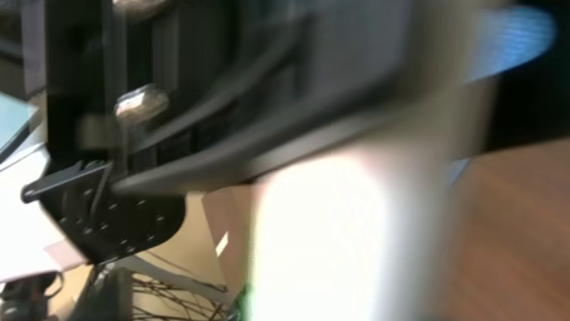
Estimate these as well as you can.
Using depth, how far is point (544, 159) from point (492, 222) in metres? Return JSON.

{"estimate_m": 0.070}

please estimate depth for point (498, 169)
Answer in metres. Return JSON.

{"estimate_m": 0.412}

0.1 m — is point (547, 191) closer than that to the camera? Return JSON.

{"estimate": false}

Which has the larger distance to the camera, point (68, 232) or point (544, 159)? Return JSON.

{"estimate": "point (544, 159)"}

